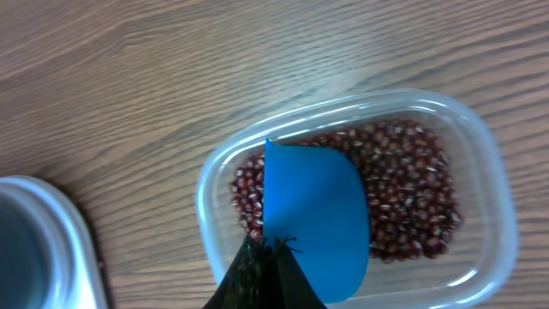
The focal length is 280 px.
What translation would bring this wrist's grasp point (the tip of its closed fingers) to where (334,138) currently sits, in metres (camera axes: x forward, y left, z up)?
(0.090, -0.041, 0.044)

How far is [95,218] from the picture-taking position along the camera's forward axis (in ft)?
0.870

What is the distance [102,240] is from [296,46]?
0.252 m

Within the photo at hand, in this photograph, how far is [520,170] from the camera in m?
0.191

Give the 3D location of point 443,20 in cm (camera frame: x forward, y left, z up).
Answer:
(19.5, -12.2, 9.4)

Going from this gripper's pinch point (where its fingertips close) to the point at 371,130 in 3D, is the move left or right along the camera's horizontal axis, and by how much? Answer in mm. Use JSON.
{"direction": "right", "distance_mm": 62}

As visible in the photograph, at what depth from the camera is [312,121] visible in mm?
148

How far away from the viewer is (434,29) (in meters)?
0.196

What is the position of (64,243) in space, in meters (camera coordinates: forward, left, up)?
(0.240, 0.180, -0.079)

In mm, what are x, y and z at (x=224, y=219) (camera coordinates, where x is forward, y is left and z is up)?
(175, 30, -42)

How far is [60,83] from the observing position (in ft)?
0.863

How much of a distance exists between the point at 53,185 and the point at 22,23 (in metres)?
0.160

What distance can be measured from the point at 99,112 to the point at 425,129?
268 millimetres

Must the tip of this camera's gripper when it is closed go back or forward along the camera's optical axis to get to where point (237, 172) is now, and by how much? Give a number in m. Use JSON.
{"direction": "forward", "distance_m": 0.081}

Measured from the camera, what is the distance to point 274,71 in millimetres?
221

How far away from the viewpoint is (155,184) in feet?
0.819

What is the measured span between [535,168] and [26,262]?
373mm

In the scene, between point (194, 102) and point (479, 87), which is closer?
point (479, 87)

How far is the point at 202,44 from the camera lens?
23.2 cm

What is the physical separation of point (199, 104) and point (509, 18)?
23.3 cm

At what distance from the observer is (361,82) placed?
209mm

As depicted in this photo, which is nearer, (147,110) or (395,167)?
(395,167)

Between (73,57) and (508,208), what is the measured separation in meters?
0.345

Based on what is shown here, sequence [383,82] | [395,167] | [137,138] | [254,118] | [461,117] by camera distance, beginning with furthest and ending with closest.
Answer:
1. [137,138]
2. [254,118]
3. [383,82]
4. [395,167]
5. [461,117]

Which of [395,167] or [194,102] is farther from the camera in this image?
[194,102]

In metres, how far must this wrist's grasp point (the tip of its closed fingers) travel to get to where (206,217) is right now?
0.078

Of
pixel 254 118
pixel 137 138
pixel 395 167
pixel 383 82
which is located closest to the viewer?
pixel 395 167
